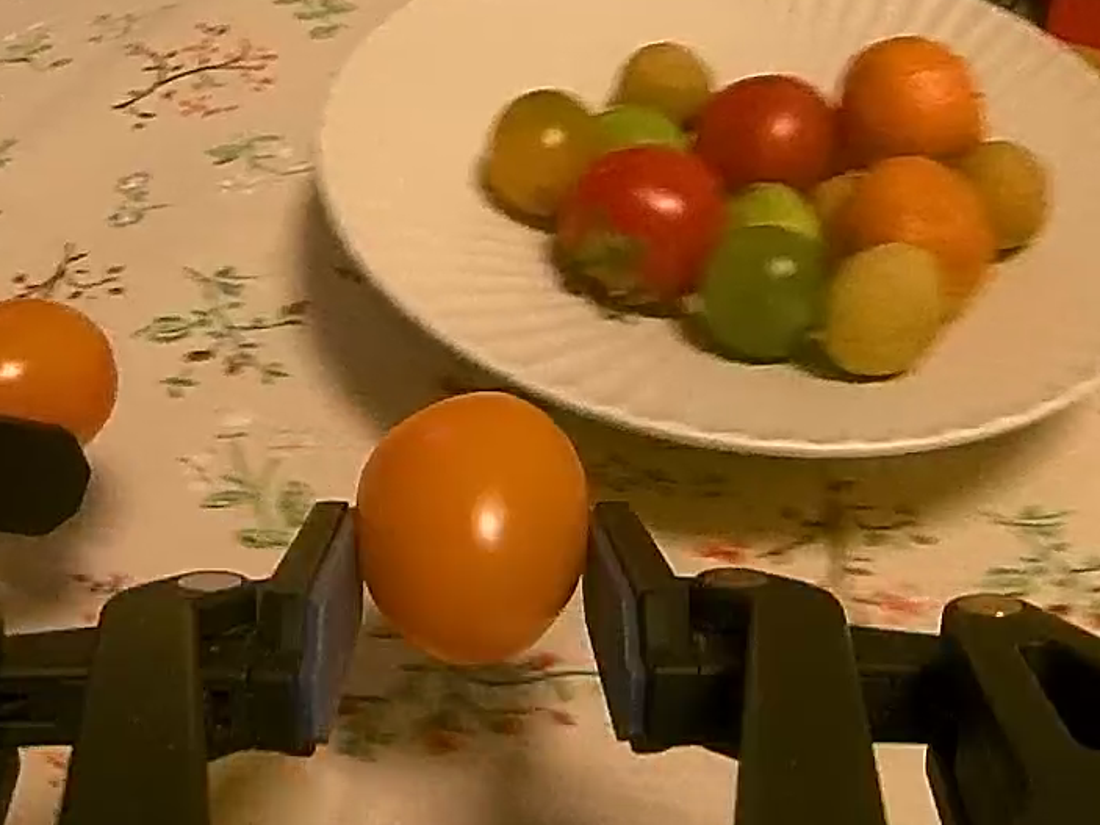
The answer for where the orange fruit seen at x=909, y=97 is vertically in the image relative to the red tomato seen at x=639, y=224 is up.
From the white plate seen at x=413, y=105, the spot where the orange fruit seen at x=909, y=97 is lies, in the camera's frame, 121 mm right, 0 mm up and 27 mm back.
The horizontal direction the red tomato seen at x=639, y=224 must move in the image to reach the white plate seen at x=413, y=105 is left.
